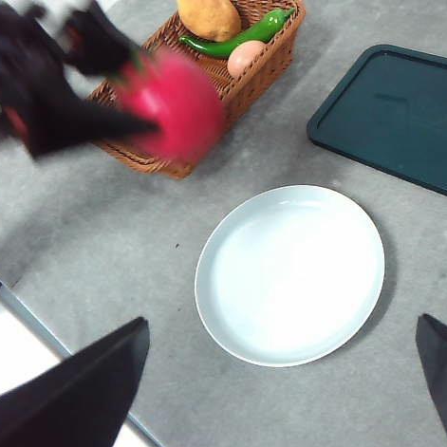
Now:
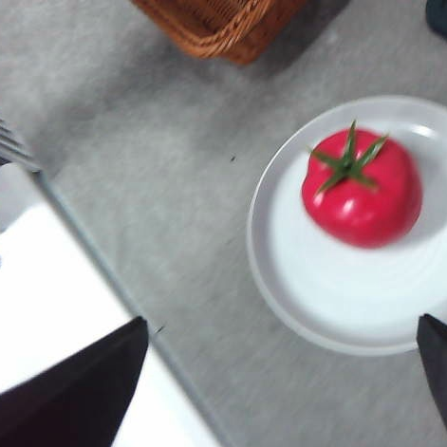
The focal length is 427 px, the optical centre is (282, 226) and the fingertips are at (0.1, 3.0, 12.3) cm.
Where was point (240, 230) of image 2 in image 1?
[187, 298]
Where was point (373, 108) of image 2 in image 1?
[280, 195]
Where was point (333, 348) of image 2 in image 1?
[274, 371]
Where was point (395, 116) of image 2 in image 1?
[295, 198]
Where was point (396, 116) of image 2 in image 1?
[296, 198]
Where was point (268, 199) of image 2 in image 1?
[208, 268]
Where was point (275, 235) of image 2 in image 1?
[217, 294]
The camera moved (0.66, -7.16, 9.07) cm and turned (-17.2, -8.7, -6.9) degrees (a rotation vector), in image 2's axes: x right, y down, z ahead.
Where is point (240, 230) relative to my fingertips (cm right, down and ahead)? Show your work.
In image 1: (187, 298)
Lens distortion: small
Without the rotation = (187, 298) rotated by (17.2, 8.7, 6.9) degrees = (254, 161)
Disparity in y = 161 − 230 = -69 px
Pixels from centre = 161 − 226 = -65 px
Depth = (focal length × move down − pixels from centre × move ahead) ÷ disparity = (427 × (-7.16) − (-65) × 9.07) ÷ (-69) = (-3057.32 − (-589.55)) ÷ (-69) = -2467.77 ÷ (-69) = 35.8 cm
Right of the camera = (x − centre x) × depth ÷ focal length = (240 − 282) × 35.8 ÷ 427 = -3.5 cm
Down from the camera = (y − centre y) × depth ÷ focal length = (230 − 226) × 35.8 ÷ 427 = 0.3 cm
Offset = (right, down, depth) − fingertips = (-3.5, 0.3, 35.8) − (0.1, 3.0, 12.3) = (-3.6, -2.7, 23.5) cm
Between the fingers? no
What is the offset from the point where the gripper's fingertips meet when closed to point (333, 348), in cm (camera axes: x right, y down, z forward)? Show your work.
In image 1: (274, 371)
Lens distortion: small
Without the rotation = (274, 371) rotated by (17.2, 8.7, 6.9) degrees = (329, 240)
Disparity in y = 240 − 348 = -108 px
Pixels from centre = 240 − 226 = 14 px
Depth = (focal length × move down − pixels from centre × move ahead) ÷ disparity = (427 × (-7.16) − 14 × 9.07) ÷ (-108) = (-3057.32 − 126.98) ÷ (-108) = -3184.3 ÷ (-108) = 29.5 cm
Right of the camera = (x − centre x) × depth ÷ focal length = (333 − 282) × 29.5 ÷ 427 = 3.5 cm
Down from the camera = (y − centre y) × depth ÷ focal length = (348 − 226) × 29.5 ÷ 427 = 8.4 cm
Offset = (right, down, depth) − fingertips = (3.5, 8.4, 29.5) − (0.1, 3.0, 12.3) = (3.4, 5.4, 17.2) cm
Between the fingers? no
